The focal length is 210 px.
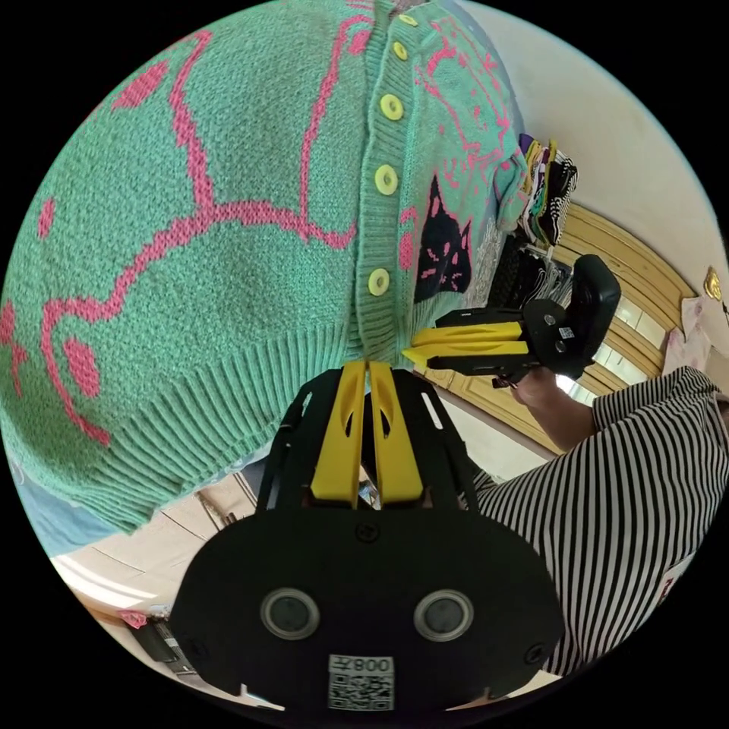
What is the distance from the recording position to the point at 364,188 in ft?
0.352
